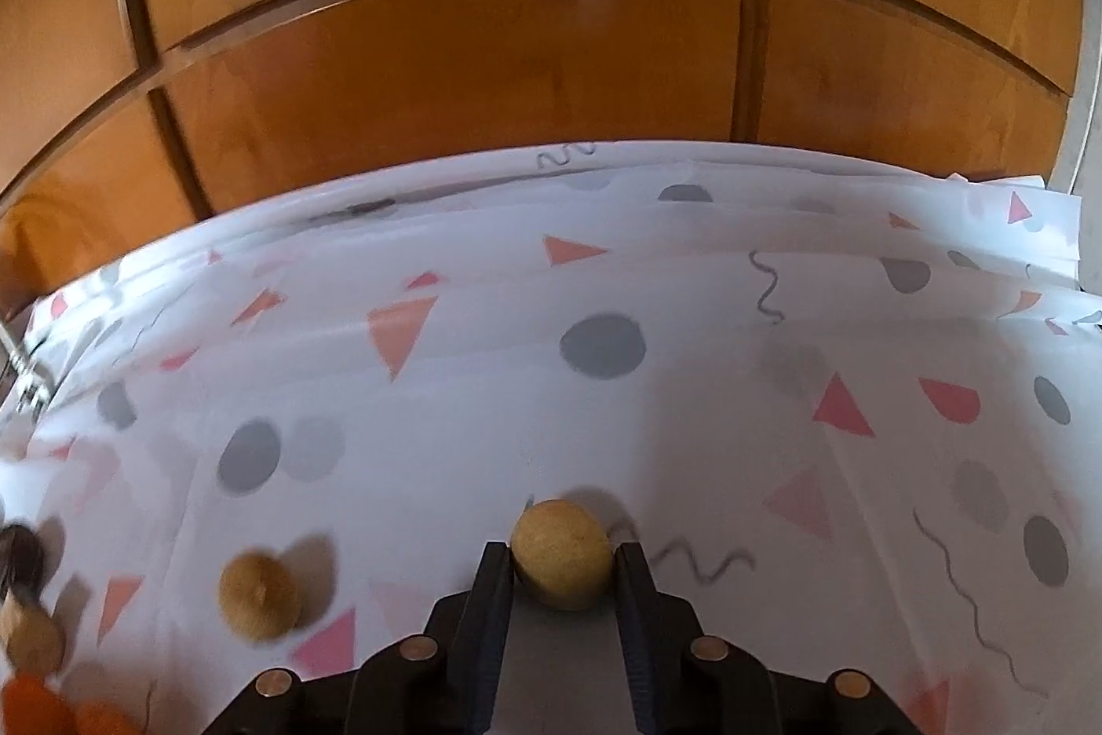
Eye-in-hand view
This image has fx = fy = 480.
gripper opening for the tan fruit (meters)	0.025
